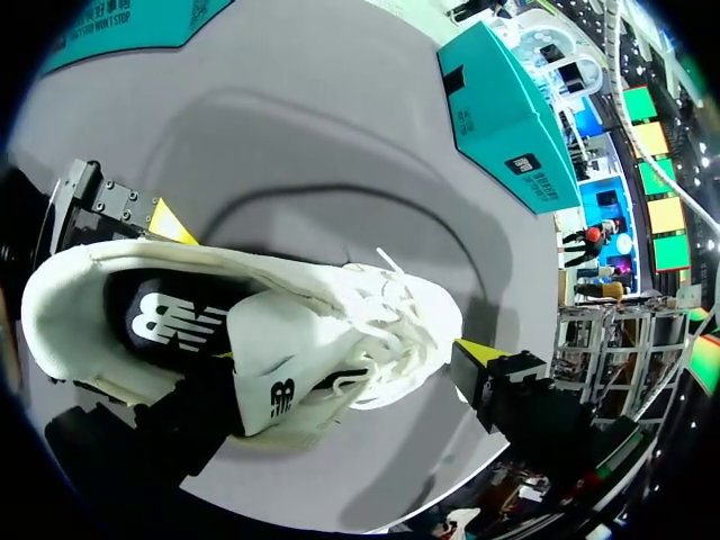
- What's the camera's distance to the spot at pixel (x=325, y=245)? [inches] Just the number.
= 7.8
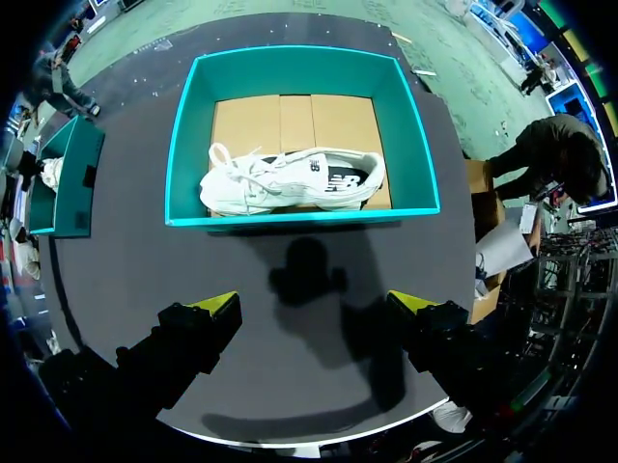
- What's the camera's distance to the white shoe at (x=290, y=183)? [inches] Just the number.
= 10.0
